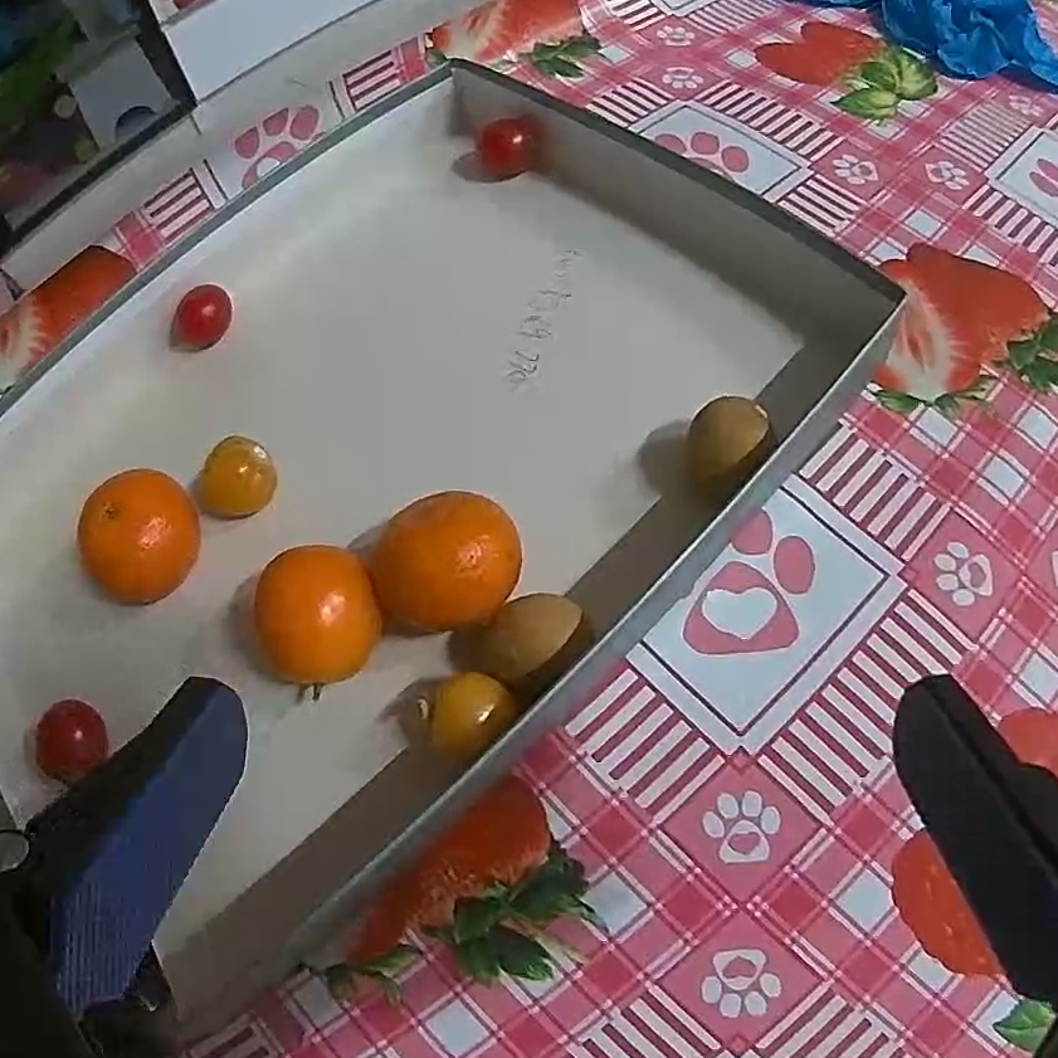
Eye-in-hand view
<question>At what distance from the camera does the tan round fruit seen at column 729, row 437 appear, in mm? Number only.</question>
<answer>202</answer>
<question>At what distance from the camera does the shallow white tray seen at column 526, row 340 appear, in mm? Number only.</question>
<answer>253</answer>
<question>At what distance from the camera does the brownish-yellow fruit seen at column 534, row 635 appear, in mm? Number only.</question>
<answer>181</answer>
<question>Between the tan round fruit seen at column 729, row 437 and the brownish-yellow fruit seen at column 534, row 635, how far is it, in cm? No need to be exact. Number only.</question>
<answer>7</answer>
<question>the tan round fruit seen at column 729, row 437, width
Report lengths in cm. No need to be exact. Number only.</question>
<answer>3</answer>
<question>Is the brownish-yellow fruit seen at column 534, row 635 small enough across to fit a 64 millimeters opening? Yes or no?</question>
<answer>yes</answer>
